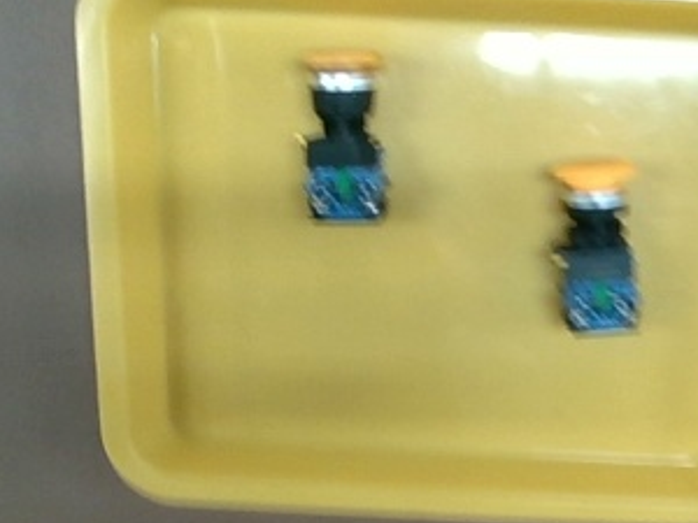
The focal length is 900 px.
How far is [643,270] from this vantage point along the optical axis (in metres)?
0.432

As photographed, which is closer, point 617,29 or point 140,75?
point 617,29

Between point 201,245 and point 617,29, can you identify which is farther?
point 201,245

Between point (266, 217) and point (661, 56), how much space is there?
20.6 centimetres

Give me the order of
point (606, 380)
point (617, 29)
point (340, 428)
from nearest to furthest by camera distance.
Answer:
point (617, 29) → point (606, 380) → point (340, 428)

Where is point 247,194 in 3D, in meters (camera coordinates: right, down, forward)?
(-0.048, -0.032, 0.462)

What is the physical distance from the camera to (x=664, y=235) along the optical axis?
42.7 cm

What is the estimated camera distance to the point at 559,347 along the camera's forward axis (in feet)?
1.463

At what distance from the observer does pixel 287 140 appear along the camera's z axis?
1.489 feet

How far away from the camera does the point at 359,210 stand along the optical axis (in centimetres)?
42.7

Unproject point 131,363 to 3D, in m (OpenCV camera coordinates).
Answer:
(-0.105, 0.051, 0.464)

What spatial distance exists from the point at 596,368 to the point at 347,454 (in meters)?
0.137

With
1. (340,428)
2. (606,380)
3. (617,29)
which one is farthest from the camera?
(340,428)

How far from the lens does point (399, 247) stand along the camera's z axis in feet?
1.485

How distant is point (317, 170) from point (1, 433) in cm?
22.9

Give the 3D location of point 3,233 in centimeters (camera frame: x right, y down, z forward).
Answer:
(-16.9, -1.2, 48.6)

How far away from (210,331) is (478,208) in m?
0.150

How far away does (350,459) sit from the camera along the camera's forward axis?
0.467 metres

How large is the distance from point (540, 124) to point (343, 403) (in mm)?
174

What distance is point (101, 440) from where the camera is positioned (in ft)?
1.629

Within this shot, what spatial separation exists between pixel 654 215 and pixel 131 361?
0.875 ft

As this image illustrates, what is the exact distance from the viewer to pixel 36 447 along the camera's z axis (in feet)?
1.654

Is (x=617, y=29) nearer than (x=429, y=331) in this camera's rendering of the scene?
Yes
